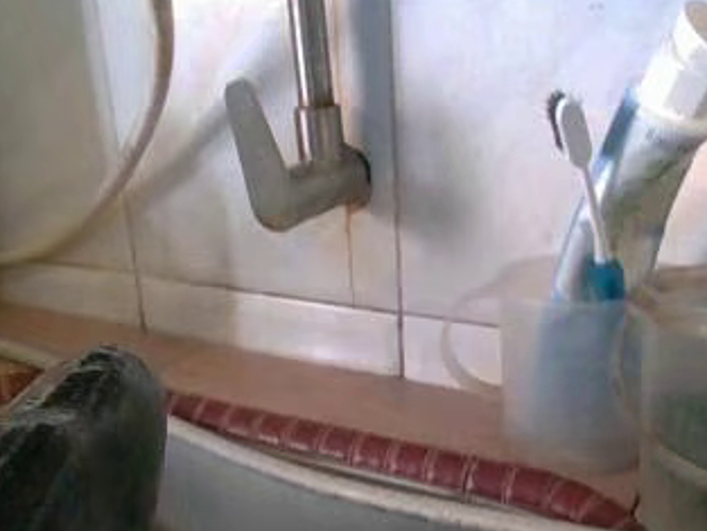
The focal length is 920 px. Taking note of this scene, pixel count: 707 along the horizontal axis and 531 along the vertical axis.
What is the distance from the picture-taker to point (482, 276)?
44.3 cm

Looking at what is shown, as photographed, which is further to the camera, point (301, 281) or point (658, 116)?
point (301, 281)

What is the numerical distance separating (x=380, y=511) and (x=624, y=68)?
214 millimetres

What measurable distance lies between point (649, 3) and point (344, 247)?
0.625ft

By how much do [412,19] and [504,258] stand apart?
0.387 ft

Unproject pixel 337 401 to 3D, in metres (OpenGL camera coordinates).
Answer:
(-0.008, -0.070, -0.465)

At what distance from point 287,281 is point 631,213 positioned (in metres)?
0.227

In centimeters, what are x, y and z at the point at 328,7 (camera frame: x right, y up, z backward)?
(-1.2, 12.1, -44.5)

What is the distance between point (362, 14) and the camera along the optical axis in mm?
438

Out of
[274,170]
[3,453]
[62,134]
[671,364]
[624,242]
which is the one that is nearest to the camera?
[3,453]

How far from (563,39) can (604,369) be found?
0.464 ft

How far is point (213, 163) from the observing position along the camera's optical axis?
0.512 meters

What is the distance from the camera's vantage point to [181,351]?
1.772 feet

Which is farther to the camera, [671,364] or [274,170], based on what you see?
[274,170]

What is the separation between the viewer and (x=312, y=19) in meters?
0.421

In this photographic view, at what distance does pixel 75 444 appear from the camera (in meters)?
0.076

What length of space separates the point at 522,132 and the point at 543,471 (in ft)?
0.492

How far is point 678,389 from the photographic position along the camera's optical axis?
0.287m

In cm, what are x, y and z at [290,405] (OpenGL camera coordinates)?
(-3.3, -7.2, -46.4)

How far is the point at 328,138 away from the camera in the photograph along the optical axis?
0.428 m

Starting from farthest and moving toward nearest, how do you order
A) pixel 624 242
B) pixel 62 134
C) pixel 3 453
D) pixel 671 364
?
pixel 62 134, pixel 624 242, pixel 671 364, pixel 3 453

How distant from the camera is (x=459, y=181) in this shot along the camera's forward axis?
435mm

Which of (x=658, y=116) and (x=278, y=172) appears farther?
(x=278, y=172)
